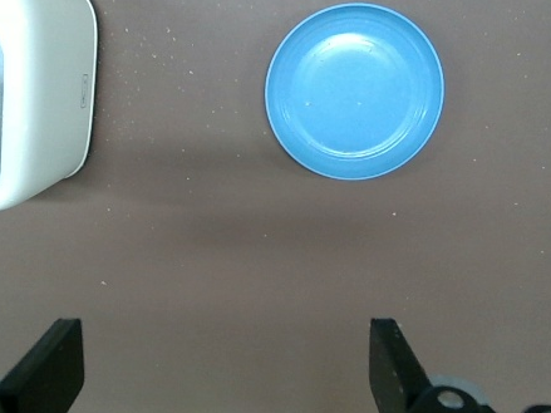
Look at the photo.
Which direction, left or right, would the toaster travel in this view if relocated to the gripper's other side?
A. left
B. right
B. right
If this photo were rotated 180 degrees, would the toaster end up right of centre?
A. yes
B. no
A. yes
